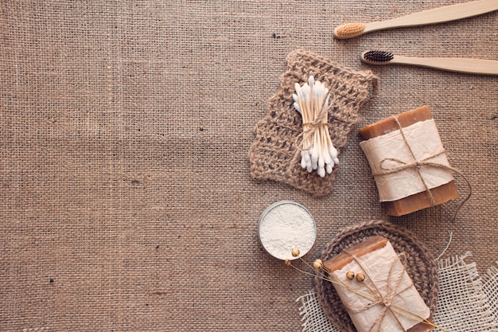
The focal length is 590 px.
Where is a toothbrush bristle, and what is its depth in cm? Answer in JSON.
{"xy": [378, 56], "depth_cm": 50.8}
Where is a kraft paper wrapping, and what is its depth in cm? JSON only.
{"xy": [401, 156], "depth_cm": 48.3}
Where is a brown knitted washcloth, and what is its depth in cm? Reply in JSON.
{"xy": [289, 122], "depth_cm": 50.9}
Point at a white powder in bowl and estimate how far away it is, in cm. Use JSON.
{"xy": [286, 229], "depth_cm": 48.9}
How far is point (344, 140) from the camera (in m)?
0.506
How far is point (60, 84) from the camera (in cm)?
50.8
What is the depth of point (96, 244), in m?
0.509
